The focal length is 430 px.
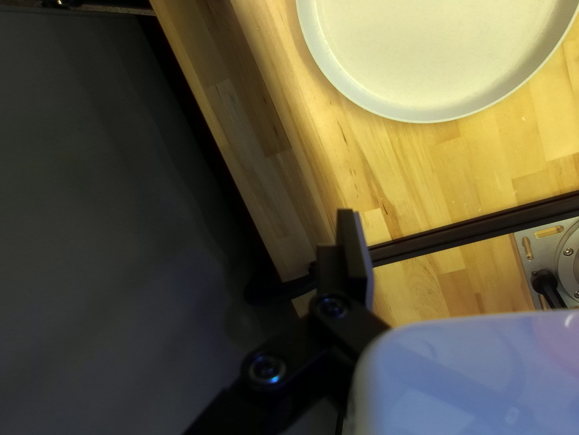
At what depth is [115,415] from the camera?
396mm

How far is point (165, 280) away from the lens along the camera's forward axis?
51.4 centimetres

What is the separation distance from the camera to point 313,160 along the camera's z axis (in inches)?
19.12

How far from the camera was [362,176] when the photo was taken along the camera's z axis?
47.8 centimetres

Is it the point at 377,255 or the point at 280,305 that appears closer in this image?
the point at 377,255

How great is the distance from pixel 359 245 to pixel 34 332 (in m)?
0.339

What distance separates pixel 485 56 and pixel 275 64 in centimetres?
20.9

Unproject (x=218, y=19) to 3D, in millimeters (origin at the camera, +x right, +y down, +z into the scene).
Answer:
(-73, -206, 452)

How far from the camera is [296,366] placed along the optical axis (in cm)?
9.3

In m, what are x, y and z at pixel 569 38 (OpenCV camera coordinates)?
(0.255, -0.163, 0.382)

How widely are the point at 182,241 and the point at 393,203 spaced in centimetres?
27.8

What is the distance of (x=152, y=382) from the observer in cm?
44.7

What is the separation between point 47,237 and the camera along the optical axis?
0.392 meters

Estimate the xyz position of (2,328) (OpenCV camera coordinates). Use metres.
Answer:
(-0.219, 0.085, 0.332)

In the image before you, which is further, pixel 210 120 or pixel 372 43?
pixel 210 120

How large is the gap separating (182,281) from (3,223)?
221 mm

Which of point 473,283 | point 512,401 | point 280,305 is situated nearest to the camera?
point 512,401

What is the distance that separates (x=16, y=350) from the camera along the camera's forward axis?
1.106 ft

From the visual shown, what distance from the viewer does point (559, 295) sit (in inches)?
18.42

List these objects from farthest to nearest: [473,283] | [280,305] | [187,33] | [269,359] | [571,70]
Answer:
1. [280,305]
2. [473,283]
3. [187,33]
4. [571,70]
5. [269,359]

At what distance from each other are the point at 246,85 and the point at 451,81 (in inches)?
8.39

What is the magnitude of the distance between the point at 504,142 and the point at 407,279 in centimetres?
18.9

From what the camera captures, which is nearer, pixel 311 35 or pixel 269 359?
pixel 269 359
